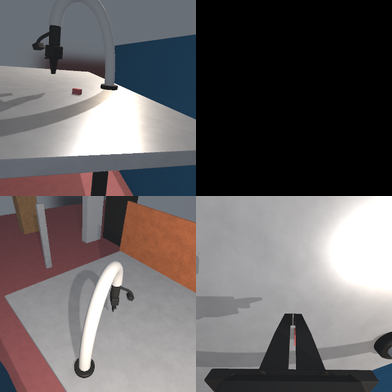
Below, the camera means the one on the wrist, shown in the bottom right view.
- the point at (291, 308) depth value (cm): 19.2
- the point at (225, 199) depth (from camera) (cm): 11.8
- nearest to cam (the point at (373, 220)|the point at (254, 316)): point at (373, 220)
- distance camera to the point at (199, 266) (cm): 15.2
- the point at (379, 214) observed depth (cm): 13.0
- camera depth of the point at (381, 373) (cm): 41.7
